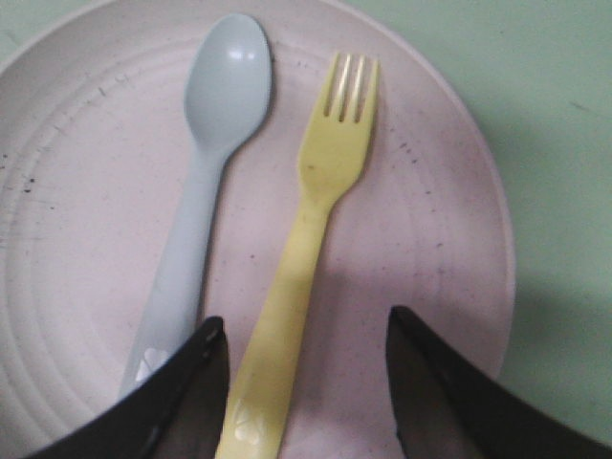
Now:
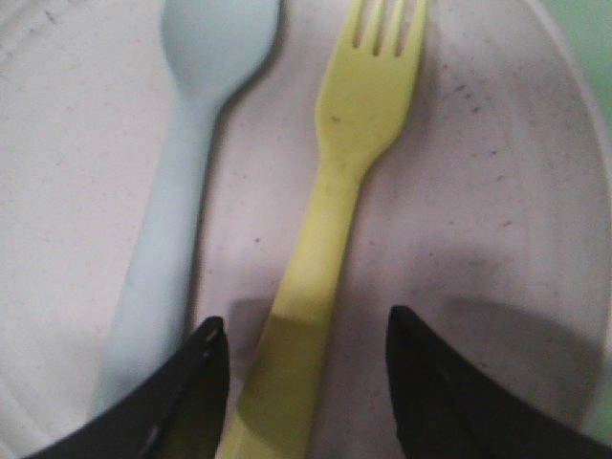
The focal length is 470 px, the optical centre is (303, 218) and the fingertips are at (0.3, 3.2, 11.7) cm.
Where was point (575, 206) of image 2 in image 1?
[484, 231]
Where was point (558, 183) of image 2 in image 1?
[472, 214]
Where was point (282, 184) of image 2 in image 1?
[271, 214]
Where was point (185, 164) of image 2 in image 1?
[200, 200]
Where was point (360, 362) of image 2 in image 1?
[330, 350]
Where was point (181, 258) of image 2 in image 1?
[195, 269]
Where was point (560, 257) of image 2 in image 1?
[476, 269]
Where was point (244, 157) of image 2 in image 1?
[243, 194]
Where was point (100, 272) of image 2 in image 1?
[134, 280]
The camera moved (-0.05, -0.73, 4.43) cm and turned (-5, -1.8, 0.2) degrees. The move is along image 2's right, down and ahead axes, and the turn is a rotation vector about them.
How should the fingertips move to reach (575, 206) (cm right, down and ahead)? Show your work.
Same point in image 1: (484, 231)
Lens distortion: small
With the camera's turn undone = (484, 231) rotated by (5, 1.8, -0.2) degrees = (501, 189)
Shift in x = 501 - 575 = -74 px
Pixels from centre = 501 - 303 = 198 px
Depth = (focal length · move right - pixels from centre · move ahead) / shift = (470 · (-0.05) - 198 · 4.43) / (-74) = (-23.5 - 877.14) / (-74) = -900.64 / (-74) = 12.2 cm
Right of the camera = (x - centre x) · depth / focal length = (575 - 303) · 12.2 / 470 = 7.1 cm
Down from the camera = (y - centre y) · depth / focal length = (206 - 218) · 12.2 / 470 = -0.3 cm
Offset = (right, down, depth) - fingertips = (7.1, -0.3, 12.2) - (0.3, 3.2, 11.7) = (6.8, -3.5, 0.5) cm
Would closing now pinch that exact spot? no
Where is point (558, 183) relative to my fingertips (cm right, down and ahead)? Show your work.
Same point in image 1: (472, 214)
Lens distortion: small
With the camera's turn undone = (472, 214) rotated by (5, 1.8, -0.2) degrees = (490, 172)
Shift in x = 490 - 558 = -68 px
Pixels from centre = 490 - 303 = 187 px
Depth = (focal length · move right - pixels from centre · move ahead) / shift = (470 · (-0.05) - 187 · 4.43) / (-68) = (-23.5 - 828.41) / (-68) = -851.91 / (-68) = 12.5 cm
Right of the camera = (x - centre x) · depth / focal length = (558 - 303) · 12.5 / 470 = 6.8 cm
Down from the camera = (y - centre y) · depth / focal length = (183 - 218) · 12.5 / 470 = -0.9 cm
Offset = (right, down, depth) - fingertips = (6.8, -0.9, 12.5) - (0.3, 3.2, 11.7) = (6.5, -4.1, 0.8) cm
Would closing now pinch that exact spot? no
